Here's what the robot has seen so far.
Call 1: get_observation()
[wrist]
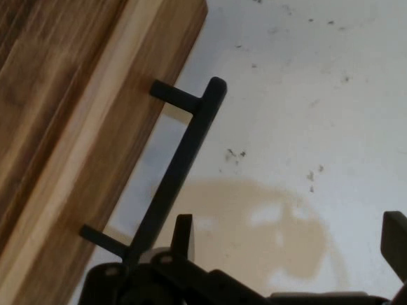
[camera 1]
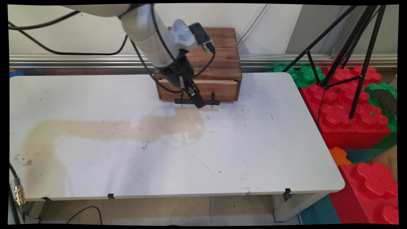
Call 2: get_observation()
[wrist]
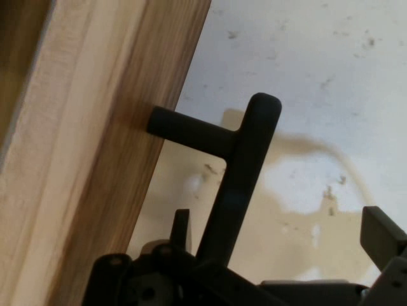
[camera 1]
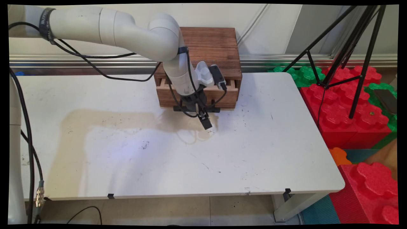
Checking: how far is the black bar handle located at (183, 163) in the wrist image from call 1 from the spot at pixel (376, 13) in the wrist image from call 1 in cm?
23.1 cm.

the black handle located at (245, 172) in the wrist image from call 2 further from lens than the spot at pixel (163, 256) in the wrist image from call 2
Yes.

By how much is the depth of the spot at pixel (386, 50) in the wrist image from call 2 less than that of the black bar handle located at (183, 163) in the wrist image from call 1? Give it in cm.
8.9 cm.

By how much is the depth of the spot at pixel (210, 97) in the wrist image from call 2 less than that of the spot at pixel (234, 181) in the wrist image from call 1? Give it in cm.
14.2 cm.

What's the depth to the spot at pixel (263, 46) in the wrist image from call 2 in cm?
24.2 cm.

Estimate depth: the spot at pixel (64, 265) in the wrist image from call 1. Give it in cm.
33.3 cm.

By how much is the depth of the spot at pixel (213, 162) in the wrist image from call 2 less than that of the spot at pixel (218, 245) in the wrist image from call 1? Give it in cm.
13.7 cm.

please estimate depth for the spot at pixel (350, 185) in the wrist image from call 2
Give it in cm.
23.5 cm.

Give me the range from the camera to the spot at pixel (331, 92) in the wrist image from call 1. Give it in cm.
38.5 cm.

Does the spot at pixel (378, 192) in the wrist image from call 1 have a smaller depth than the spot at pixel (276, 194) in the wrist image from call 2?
No.

